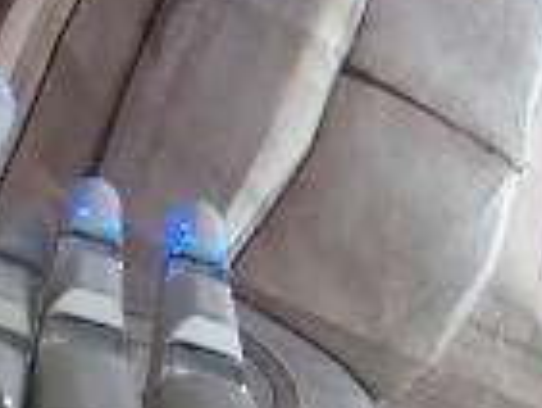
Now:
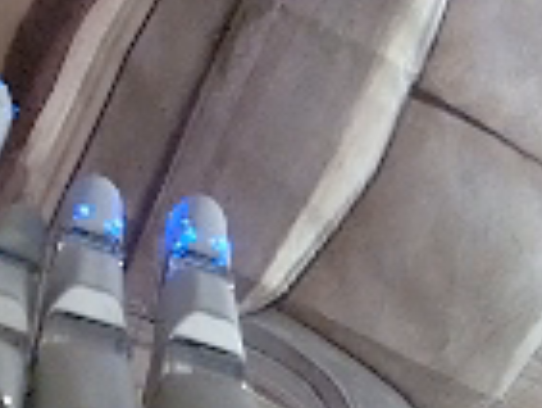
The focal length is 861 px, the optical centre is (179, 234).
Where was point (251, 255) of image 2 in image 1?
hidden
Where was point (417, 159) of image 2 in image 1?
[348, 136]
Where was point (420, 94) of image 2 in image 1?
[351, 71]
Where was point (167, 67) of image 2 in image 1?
[99, 51]
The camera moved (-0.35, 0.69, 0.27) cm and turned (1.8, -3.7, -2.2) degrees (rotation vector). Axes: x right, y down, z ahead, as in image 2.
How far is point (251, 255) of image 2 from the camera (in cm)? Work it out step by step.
In image 1: hidden, so can't triangulate
Estimated depth ≈ 52.7 cm
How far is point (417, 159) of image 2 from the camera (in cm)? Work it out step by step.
In image 1: (348, 136)
Lens distortion: small, but non-square pixels can throw off triangulation
Estimated depth ≈ 53.2 cm
